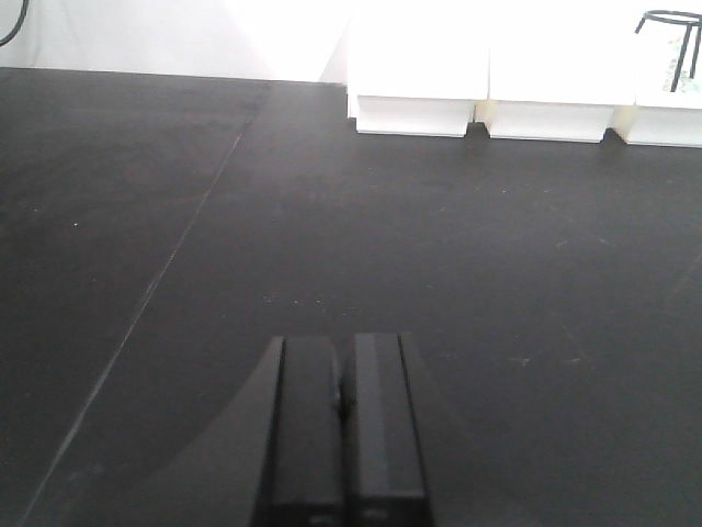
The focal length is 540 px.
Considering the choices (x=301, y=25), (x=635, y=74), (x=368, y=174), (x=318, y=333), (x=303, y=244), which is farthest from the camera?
(x=301, y=25)

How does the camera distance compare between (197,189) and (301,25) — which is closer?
(197,189)

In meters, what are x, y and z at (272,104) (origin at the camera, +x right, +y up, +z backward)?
(-0.090, 0.180, -0.726)

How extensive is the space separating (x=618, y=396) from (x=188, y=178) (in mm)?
408

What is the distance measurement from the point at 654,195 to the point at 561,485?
367 millimetres

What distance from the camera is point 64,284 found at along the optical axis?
387 mm

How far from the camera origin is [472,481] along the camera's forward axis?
0.071 m

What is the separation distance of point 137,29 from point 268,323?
634 millimetres

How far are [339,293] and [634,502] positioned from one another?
20.7cm

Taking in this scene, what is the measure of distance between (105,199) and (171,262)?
131 millimetres

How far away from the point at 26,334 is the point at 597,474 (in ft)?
1.102

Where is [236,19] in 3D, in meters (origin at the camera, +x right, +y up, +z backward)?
(-0.150, 0.320, -0.794)

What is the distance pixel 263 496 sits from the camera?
0.223ft

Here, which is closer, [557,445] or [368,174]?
[557,445]

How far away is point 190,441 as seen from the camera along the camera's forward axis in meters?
0.267

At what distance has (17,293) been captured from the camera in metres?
0.377

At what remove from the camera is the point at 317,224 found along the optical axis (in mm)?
464

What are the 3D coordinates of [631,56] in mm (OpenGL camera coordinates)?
(320, 201, -604)

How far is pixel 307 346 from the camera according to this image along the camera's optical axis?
0.107m

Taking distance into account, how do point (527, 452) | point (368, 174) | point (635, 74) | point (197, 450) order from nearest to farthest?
point (197, 450)
point (527, 452)
point (368, 174)
point (635, 74)

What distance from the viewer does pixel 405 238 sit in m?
0.448

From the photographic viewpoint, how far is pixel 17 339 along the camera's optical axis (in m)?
0.340
